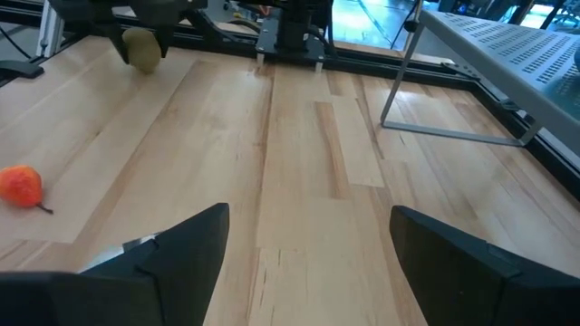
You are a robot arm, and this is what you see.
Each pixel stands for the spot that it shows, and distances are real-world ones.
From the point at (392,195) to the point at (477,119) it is 29.0 cm.
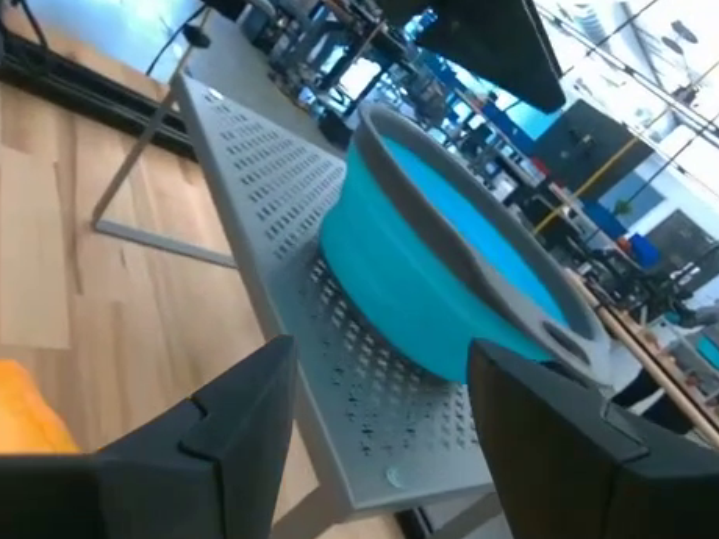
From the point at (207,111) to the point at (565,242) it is 275.9 cm.
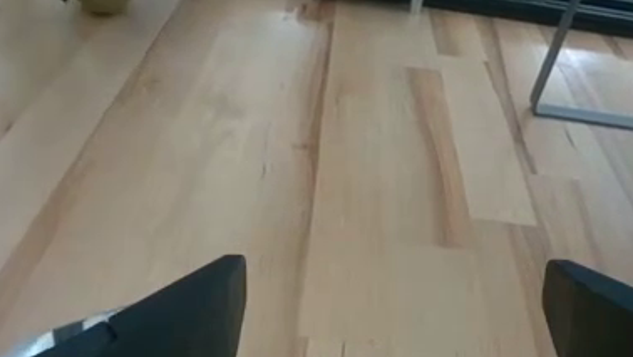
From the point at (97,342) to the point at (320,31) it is 43.9 cm.
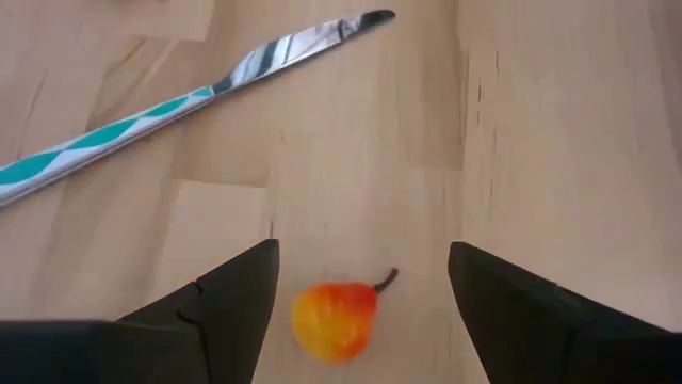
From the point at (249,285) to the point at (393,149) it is 11.3 cm.
